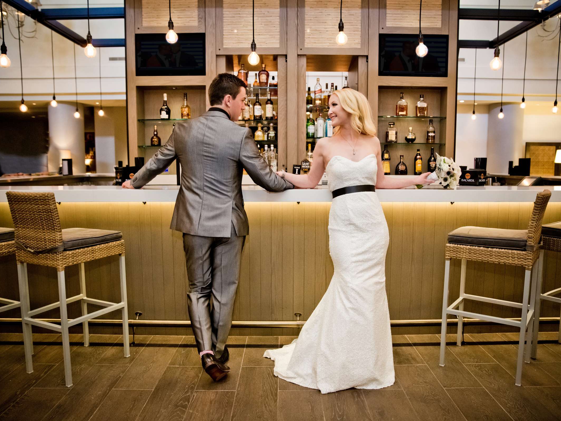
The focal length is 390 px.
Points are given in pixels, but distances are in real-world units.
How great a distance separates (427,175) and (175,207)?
1.66 meters

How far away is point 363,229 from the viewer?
232 centimetres

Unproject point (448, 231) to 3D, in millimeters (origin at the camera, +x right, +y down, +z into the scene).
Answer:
(1298, 160, 3013)

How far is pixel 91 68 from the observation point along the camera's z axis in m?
9.56

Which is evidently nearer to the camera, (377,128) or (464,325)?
(464,325)

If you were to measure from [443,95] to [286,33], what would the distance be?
1856mm

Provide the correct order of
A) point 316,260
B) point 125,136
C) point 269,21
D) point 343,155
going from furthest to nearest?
point 125,136 → point 269,21 → point 316,260 → point 343,155

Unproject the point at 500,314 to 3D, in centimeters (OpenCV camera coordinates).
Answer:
(175, 83, 311)

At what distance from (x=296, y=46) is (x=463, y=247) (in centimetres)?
268

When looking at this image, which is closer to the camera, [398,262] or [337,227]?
[337,227]

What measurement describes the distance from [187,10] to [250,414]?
3821 mm

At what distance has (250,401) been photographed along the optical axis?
2.19 m

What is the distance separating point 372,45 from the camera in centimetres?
409

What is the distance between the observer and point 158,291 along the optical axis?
3.08 m

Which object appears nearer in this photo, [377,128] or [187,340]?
[187,340]

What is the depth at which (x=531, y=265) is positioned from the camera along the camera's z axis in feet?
7.71

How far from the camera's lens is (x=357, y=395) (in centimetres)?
224

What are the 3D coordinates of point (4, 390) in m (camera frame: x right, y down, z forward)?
(-1.62, 1.05, 2.33)

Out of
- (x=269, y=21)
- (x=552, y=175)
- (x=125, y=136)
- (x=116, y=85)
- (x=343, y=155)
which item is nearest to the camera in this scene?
(x=343, y=155)

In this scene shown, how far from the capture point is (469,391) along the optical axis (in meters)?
2.28

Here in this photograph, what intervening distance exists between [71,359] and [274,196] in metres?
1.79

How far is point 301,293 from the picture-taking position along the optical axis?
304 centimetres

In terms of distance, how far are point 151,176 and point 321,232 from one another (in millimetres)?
1284
